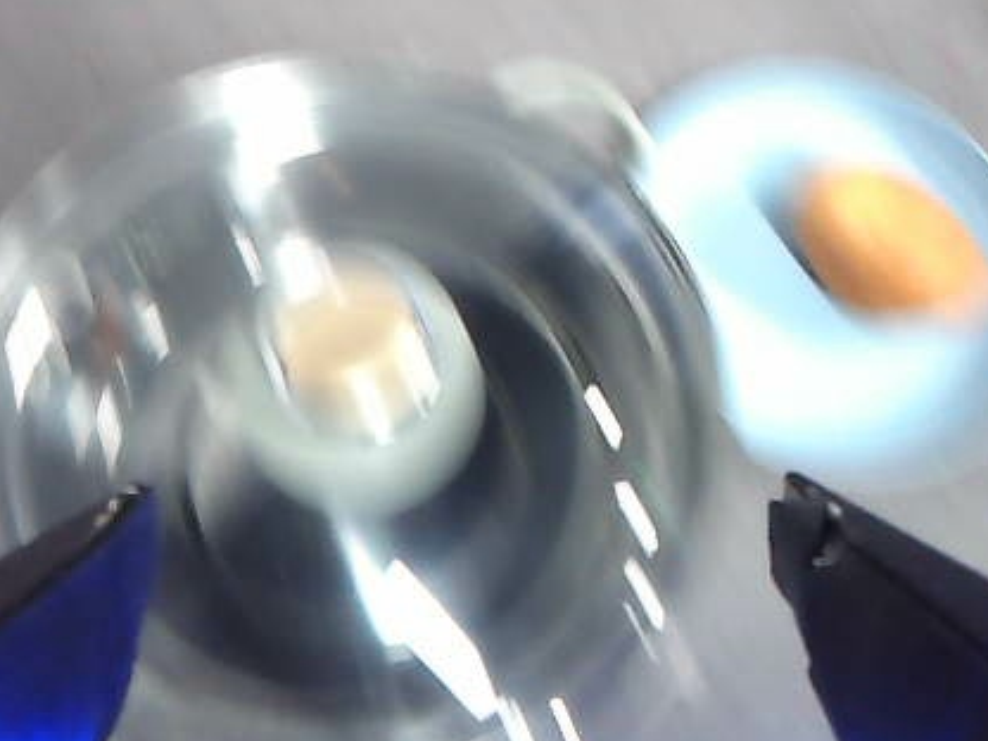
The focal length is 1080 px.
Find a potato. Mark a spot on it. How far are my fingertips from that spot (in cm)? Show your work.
Where the fingertips would meet: pixel (468, 513), depth ≈ 13.3 cm
Potato: pixel (898, 238), depth ≈ 46.4 cm
Ahead = object depth - fingertip depth = 46.4 - 13.3 = 33.1 cm
Right of the fingertips ≈ 18.4 cm
Down from the fingertips ≈ -5.1 cm
Distance = √(ahead² + right² + down²) = √(33.1² + 18.4² + (-5.1)²) = 38.2 cm
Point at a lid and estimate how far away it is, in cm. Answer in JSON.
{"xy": [331, 435], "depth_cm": 29.6}
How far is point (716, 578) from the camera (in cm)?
46.0
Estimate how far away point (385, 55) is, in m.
0.546
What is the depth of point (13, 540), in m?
0.328
